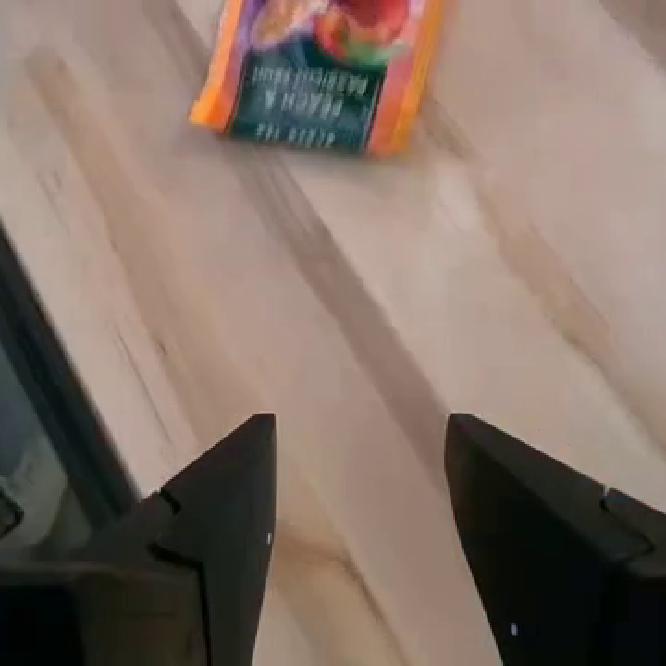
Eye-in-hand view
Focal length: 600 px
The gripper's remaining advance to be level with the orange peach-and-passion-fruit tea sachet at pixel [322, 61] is 0.09 m.
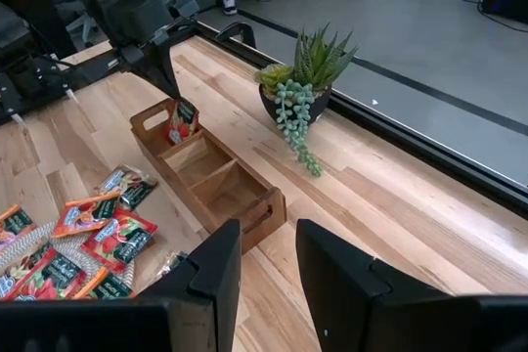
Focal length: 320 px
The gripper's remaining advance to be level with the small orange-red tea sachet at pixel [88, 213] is 0.26 m.
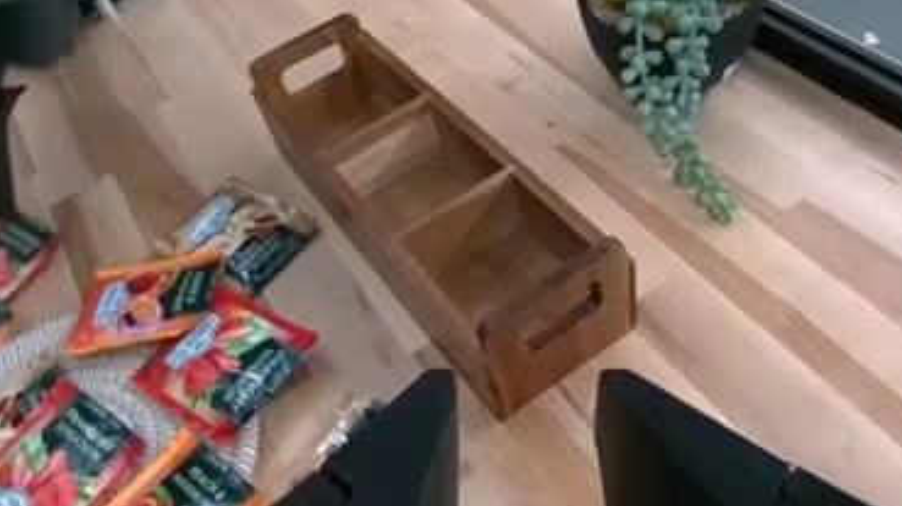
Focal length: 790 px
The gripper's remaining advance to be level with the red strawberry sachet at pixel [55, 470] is 0.20 m.
